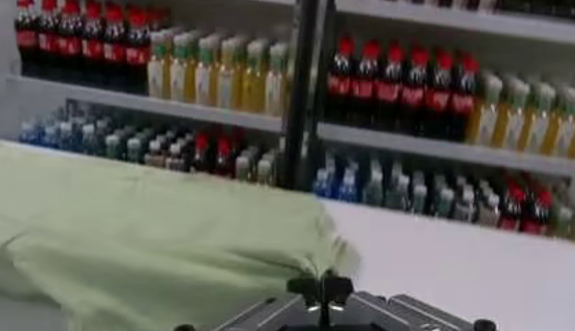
Operator: Please determine whether pixel <512, 99> is closer to the camera than pixel <266, 207>. Answer yes or no.
Robot: No.
Operator: Would you say pixel <26, 203> sits under 1 metre away from the camera? Answer yes or no.
Robot: Yes.
Operator: What distance separates pixel <418, 90> from the camera? Answer in metres. Tell me briefly.
Robot: Around 1.28 metres.
Operator: Report the depth value at pixel <338, 53>. Answer in metres. Tell me briefly.
Robot: Maybe 1.29 metres.
